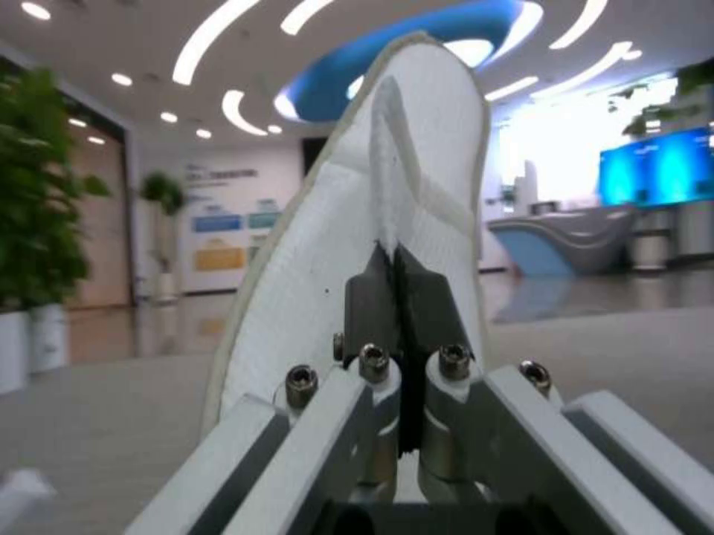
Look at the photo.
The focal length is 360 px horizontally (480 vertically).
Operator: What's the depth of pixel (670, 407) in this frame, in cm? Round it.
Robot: 145 cm
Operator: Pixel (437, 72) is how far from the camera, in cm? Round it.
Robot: 23 cm
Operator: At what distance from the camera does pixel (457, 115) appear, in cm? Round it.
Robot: 22 cm
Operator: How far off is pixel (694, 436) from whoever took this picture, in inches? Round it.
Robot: 49 in
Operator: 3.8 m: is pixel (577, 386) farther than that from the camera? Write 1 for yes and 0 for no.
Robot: 0
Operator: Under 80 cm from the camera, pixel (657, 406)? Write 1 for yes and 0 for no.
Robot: 0
